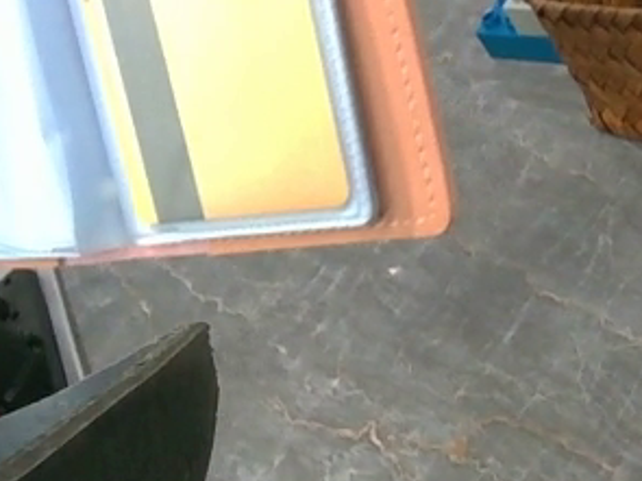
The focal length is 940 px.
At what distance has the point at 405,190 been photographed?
16.7cm

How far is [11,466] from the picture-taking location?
0.313 feet

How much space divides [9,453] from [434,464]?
0.28 metres

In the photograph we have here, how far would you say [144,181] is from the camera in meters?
0.20

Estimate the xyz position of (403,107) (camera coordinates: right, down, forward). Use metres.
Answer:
(0.015, -0.023, 0.163)

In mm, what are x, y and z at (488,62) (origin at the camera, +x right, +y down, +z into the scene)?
(89, -95, 491)

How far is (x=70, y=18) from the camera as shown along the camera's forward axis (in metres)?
0.20

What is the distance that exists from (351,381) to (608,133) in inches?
6.21

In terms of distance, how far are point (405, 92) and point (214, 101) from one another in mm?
39

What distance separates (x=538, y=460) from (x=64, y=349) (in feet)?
1.06

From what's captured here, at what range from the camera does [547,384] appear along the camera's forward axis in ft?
1.14

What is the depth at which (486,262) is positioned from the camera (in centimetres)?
40.6

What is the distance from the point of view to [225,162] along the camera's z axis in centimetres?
18.3

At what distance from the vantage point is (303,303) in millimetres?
466

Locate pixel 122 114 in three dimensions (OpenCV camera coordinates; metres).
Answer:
(-0.037, -0.025, 0.194)

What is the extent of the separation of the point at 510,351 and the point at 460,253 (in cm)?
6.5

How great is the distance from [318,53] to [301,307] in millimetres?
305

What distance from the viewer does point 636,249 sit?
1.181 feet
